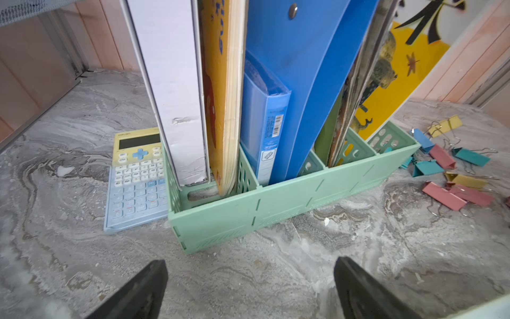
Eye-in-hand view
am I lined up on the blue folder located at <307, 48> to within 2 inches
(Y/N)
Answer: N
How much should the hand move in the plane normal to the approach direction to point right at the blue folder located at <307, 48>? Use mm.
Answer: 36 to the right, 98 up
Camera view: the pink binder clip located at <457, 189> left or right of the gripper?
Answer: right
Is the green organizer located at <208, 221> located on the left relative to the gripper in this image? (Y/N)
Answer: Y
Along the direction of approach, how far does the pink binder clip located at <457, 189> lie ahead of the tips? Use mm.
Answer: 190
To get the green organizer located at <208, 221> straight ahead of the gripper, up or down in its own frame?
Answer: down
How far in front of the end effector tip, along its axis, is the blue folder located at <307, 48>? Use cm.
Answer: 7.0
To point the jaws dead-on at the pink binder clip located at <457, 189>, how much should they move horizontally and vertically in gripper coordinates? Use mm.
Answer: 354 to the right, 87 down
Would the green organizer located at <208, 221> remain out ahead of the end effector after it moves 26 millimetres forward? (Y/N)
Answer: Y
